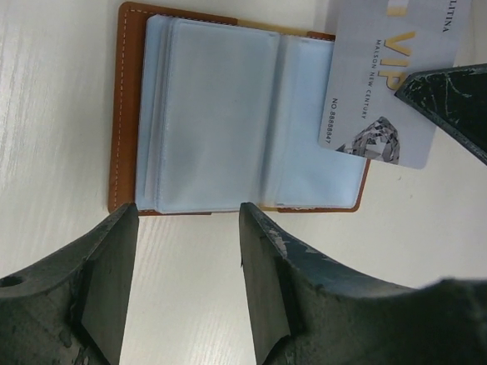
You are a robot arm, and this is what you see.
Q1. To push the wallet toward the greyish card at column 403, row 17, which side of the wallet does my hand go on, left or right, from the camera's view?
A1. left

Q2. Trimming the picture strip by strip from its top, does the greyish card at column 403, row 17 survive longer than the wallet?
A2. no

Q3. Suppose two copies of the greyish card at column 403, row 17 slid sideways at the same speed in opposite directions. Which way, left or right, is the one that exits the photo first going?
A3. right

